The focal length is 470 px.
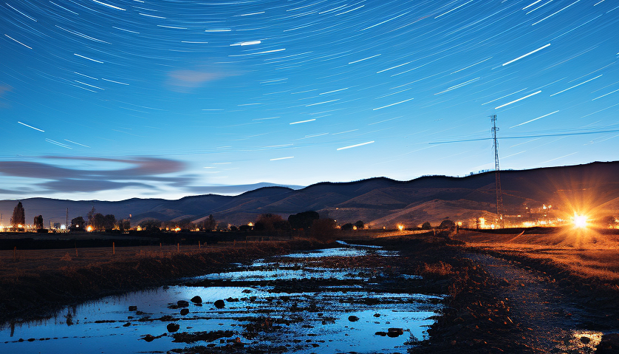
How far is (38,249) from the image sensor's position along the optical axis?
52.8 meters

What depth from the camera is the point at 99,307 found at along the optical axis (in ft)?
74.9

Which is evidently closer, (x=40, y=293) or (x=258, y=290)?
(x=40, y=293)

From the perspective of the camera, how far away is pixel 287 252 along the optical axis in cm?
7927

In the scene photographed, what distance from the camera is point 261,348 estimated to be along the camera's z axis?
14879 millimetres

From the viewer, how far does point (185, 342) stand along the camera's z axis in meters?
15.5

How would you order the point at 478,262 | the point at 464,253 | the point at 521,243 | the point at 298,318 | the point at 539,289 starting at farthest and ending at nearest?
the point at 521,243 > the point at 464,253 > the point at 478,262 > the point at 539,289 > the point at 298,318

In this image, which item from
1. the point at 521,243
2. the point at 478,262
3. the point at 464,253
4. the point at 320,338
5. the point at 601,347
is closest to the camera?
the point at 601,347

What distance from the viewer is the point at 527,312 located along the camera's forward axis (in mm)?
20203

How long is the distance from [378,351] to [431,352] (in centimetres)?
159

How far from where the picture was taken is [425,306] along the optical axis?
2437 cm

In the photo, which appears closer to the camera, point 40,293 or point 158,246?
point 40,293

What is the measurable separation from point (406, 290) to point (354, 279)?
7395mm

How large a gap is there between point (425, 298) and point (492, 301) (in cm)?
484

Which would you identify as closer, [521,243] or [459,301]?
[459,301]

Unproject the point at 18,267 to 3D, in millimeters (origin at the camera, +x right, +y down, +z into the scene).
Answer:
(-20267, 6278, 30834)

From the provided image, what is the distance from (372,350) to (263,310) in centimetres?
898

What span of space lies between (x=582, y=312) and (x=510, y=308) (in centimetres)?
260

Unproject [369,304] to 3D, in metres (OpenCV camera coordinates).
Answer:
(3.10, 6.80, 25.36)

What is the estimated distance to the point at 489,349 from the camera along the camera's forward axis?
43.5ft

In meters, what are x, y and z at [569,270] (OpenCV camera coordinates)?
(17.44, 6.30, 33.20)

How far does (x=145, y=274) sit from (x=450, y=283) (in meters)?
22.1

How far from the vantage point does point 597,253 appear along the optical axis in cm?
5147
